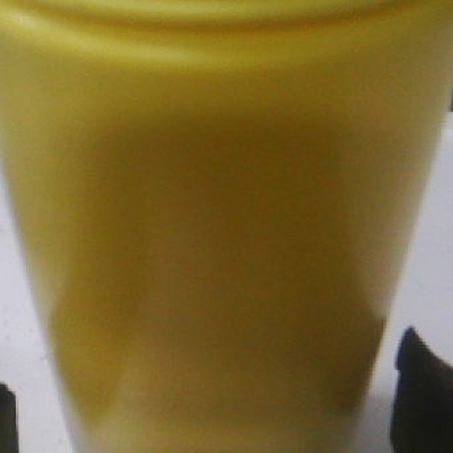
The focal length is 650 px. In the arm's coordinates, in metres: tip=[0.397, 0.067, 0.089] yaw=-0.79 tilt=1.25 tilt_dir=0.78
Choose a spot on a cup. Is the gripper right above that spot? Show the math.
Cup: pixel (215, 104)
Going straight down, the gripper lands at: (203, 406)
Offset right in the picture ≈ 0.002 m
Offset up in the picture ≈ -0.006 m (measured parallel to the ground, though from here the point appears above the landing spot)
Picture right, in the arm's axes = (cos(yaw), sin(yaw)) = (cos(-0.79), sin(-0.79)) = (0.704, -0.710)
Picture up, in the arm's axes = (-sin(yaw), cos(yaw)) = (0.710, 0.704)
Move = offset right × picture right + offset up × picture up = 0.002 × (0.704, -0.710) + (-0.006) × (0.710, 0.704) = (-0.003, -0.006) m
Target = tip + move = (0.397, 0.067) + (-0.003, -0.006) = (0.394, 0.061) m
Length of the move = √((-0.003)² + (-0.006)²) = 0.007 m
Lined up (within 0.02 m)? 0.007 < 0.02, so yes
